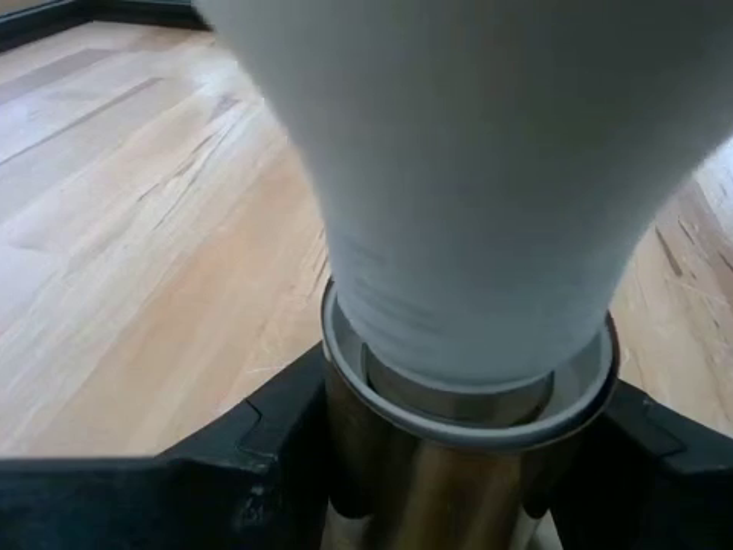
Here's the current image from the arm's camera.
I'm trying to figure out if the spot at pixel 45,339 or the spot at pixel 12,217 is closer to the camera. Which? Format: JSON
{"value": "spot at pixel 45,339"}

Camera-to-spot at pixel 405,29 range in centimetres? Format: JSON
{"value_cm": 3.8}

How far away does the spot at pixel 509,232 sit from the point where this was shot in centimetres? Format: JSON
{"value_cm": 4.7}

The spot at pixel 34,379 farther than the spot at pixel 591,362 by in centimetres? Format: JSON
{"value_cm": 8.8}

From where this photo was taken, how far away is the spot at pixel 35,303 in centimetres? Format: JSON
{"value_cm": 18.3}

